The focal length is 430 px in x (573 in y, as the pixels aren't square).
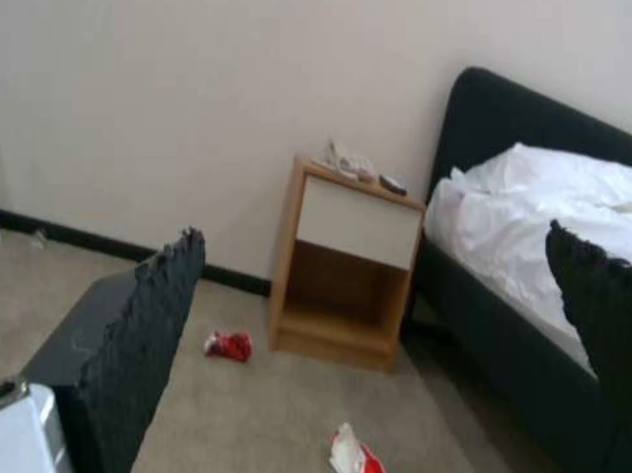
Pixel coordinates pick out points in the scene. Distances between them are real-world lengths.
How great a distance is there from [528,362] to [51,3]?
1606mm

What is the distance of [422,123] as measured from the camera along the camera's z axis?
1.595 m

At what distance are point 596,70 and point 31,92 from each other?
2.081 metres

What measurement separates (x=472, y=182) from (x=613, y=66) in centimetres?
79.4

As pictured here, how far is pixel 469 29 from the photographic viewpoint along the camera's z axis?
5.083 ft

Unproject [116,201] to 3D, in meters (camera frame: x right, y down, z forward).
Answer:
(-0.700, -0.091, 1.534)

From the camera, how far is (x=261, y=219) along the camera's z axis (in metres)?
1.599

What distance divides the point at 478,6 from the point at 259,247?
1.063 meters

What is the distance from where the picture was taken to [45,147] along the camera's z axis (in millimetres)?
1478

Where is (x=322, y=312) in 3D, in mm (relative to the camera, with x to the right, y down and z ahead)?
(25, 198, 1473)

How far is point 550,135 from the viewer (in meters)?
1.613

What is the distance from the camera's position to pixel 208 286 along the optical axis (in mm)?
1557

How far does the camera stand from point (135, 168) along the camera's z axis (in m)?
1.519

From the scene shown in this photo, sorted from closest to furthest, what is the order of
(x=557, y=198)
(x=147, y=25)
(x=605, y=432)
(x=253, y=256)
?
1. (x=605, y=432)
2. (x=557, y=198)
3. (x=147, y=25)
4. (x=253, y=256)

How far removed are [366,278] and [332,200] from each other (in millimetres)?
448

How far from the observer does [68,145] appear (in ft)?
4.866

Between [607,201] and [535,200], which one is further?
[607,201]

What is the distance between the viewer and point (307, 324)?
4.488 ft

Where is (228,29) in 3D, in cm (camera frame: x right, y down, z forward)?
(-29.4, -52.8, 146.4)

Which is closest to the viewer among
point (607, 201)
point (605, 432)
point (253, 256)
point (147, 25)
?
point (605, 432)

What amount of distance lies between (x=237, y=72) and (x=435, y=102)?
2.399 ft

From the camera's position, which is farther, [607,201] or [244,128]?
[244,128]

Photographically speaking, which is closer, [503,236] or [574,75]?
[503,236]
